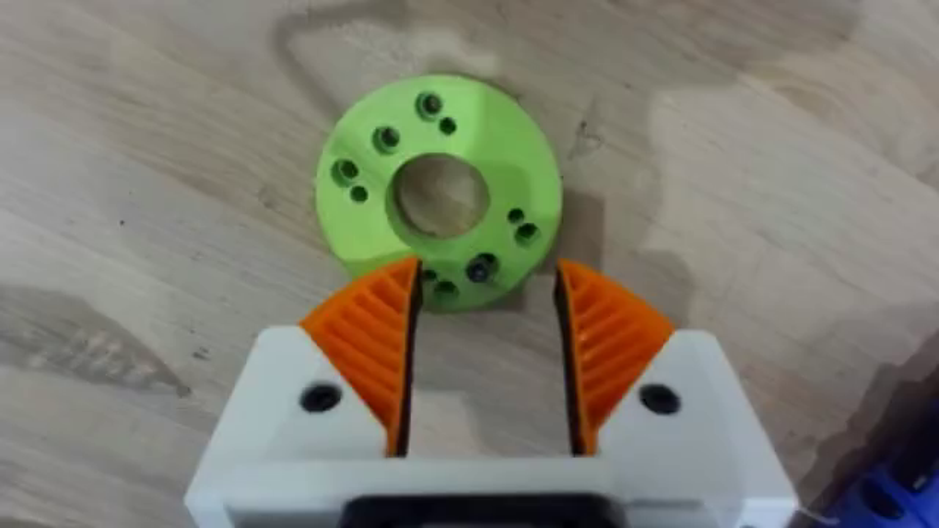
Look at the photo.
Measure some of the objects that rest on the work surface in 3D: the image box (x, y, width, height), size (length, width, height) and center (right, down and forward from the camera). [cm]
1. green round disc: [315, 75, 247, 236]; [8.6, 8.1, 2.2]; [-1.0, -2.8, 20.1] cm

